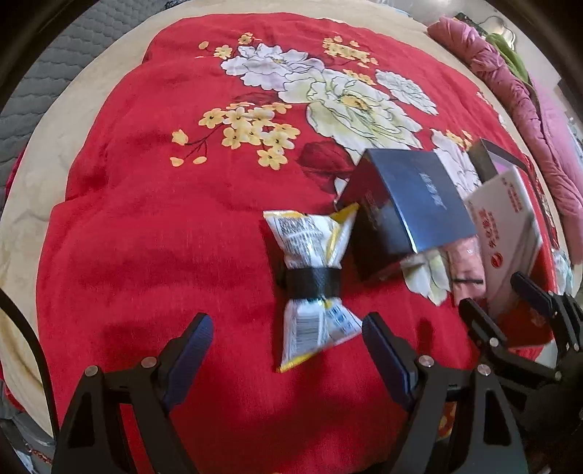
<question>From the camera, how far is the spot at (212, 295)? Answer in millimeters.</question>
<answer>139 mm.</answer>
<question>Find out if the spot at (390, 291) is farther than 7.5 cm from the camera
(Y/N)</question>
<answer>Y</answer>
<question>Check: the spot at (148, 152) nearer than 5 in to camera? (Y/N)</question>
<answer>N</answer>
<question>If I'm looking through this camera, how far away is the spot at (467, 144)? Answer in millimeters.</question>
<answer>233 mm, roughly.</answer>
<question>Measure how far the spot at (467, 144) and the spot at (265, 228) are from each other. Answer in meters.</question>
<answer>I'd say 0.340 m.</answer>
